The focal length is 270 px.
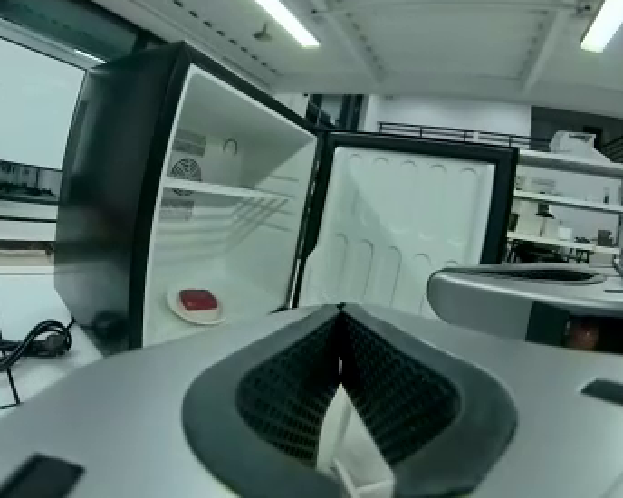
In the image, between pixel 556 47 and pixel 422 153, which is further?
pixel 556 47

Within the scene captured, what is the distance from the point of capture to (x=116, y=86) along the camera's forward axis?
0.330 metres

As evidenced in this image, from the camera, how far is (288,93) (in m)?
3.828

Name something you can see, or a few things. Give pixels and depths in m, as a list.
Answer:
- plate (182, 308): 0.541 m

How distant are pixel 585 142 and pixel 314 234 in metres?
3.268

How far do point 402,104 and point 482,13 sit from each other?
245.8 cm

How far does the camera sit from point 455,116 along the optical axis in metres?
3.584

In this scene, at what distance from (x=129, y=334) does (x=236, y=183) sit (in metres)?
0.470

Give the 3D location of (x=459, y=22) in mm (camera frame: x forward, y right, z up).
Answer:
(1694, 1348, 1986)

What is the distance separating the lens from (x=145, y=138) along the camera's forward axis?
0.952 feet

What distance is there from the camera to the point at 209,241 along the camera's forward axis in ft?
2.284

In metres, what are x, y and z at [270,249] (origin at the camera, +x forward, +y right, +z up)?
(0.693, -0.100, -0.001)

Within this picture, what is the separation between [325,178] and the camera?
1.964ft

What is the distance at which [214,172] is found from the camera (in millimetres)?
636

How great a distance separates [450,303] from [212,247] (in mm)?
661

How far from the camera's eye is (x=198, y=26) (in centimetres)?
259.6

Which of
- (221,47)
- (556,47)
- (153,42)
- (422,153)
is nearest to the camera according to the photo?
(422,153)

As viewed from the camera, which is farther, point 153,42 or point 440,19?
point 153,42
